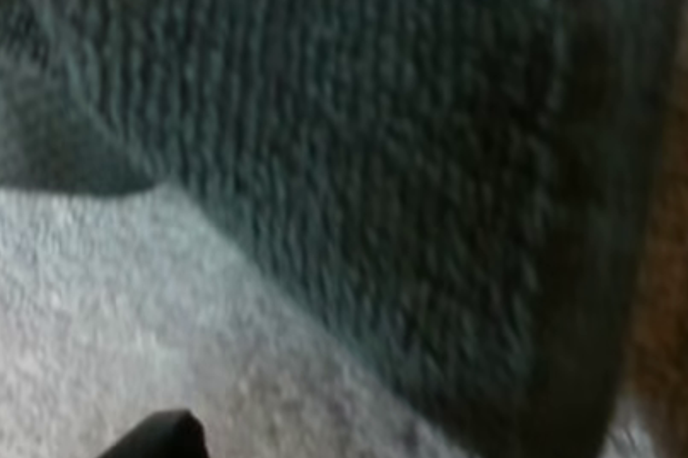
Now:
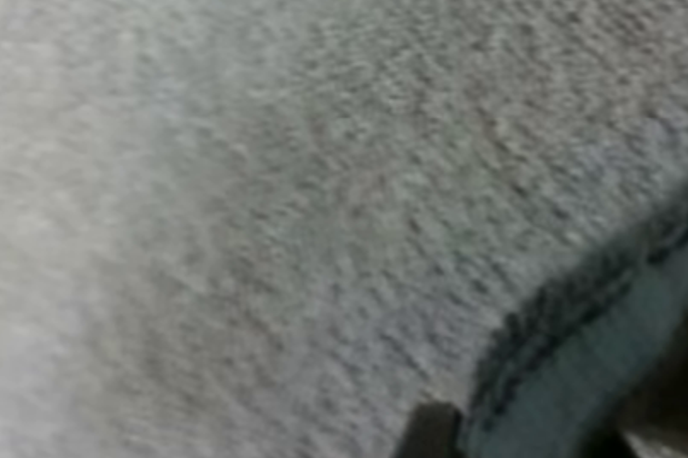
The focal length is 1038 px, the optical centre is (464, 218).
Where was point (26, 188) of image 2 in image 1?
out of view
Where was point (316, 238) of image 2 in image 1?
out of view
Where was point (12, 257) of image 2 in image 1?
out of view
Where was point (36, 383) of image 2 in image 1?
out of view
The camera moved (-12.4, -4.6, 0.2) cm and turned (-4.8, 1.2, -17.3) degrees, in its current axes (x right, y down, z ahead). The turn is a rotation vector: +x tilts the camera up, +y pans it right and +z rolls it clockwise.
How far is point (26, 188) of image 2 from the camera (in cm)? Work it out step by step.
In image 1: out of view, so can't triangulate
Depth ≈ 20.6 cm
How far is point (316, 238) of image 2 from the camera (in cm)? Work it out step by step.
In image 1: out of view, so can't triangulate
Depth ≈ 18.6 cm
